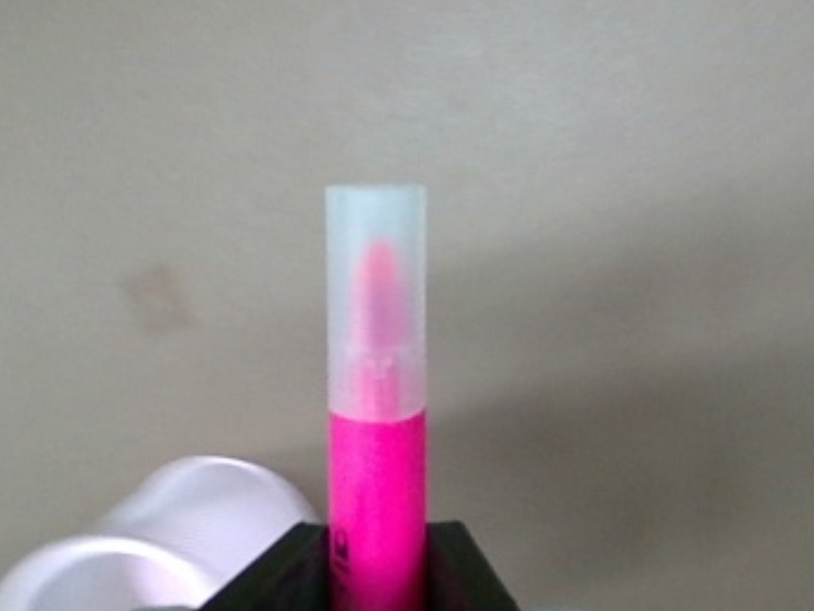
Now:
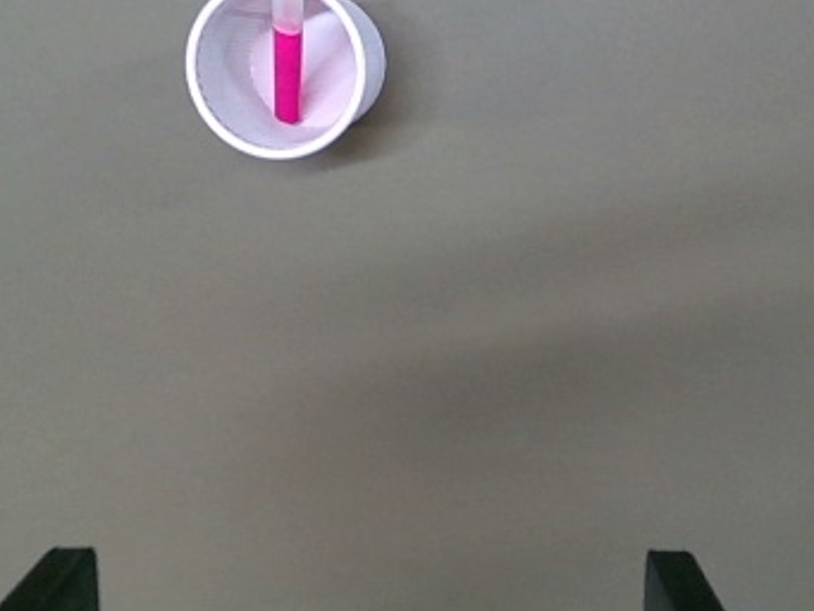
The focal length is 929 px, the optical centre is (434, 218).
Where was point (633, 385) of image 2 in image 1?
out of view
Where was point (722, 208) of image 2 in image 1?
out of view
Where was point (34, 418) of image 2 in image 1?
out of view
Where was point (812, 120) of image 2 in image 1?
out of view
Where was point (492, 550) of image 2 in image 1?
out of view
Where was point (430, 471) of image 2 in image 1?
out of view
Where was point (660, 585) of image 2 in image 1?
on the gripper
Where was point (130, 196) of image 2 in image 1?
out of view
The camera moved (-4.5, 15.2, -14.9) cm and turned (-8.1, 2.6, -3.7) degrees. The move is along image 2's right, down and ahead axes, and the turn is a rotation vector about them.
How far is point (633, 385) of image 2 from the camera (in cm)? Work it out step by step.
Match in image 1: out of view, so can't triangulate
Depth ≈ 56.5 cm
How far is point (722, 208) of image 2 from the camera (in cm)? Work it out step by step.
Match in image 1: out of view, so can't triangulate
Depth ≈ 53.9 cm
